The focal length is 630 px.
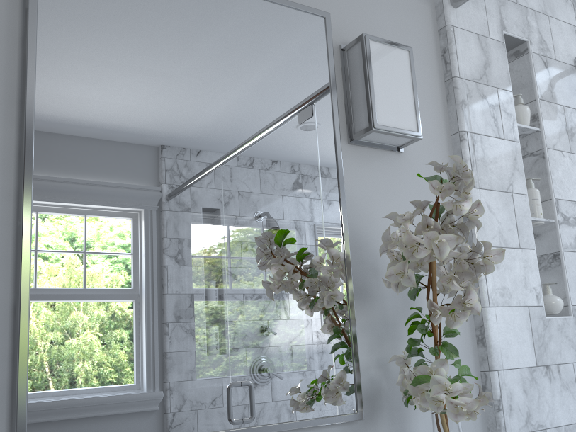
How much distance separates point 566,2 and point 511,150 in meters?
1.52

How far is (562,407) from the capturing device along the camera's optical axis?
3.98 m

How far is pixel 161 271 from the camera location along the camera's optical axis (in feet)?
3.91

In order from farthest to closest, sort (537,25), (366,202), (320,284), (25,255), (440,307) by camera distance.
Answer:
1. (537,25)
2. (366,202)
3. (320,284)
4. (440,307)
5. (25,255)

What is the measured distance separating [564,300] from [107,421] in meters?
4.04

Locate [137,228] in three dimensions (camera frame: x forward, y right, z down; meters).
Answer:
(1.19, -0.28, 0.02)

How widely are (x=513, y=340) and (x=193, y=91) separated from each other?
374 cm

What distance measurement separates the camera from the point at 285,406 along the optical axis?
1.26 meters

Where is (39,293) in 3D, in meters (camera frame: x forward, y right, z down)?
(1.07, -0.42, 0.13)

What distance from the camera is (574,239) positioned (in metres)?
4.59

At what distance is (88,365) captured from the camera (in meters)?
1.09

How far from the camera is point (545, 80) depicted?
17.3ft

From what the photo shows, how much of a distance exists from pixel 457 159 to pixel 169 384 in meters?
0.67

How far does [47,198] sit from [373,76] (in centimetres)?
81

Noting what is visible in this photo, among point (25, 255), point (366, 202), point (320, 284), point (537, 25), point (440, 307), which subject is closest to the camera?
point (25, 255)

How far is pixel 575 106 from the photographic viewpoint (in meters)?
5.10

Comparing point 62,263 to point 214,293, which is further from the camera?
point 214,293

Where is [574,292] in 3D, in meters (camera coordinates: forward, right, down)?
(4.38, 2.03, 0.55)

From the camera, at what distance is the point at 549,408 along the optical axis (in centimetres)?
402

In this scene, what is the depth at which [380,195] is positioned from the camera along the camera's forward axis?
1560 mm

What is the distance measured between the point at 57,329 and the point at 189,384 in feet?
0.84

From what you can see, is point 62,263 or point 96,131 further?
point 96,131

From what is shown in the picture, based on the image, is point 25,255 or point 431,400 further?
point 431,400
